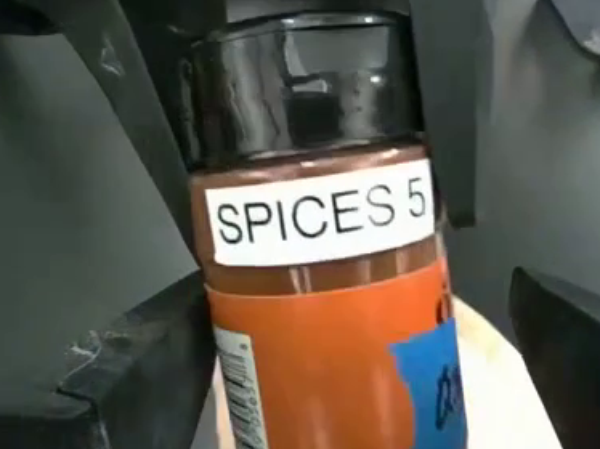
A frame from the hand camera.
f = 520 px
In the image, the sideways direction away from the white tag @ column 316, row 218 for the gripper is right.
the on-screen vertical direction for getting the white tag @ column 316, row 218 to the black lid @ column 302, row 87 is up
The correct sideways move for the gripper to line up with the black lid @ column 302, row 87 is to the left.
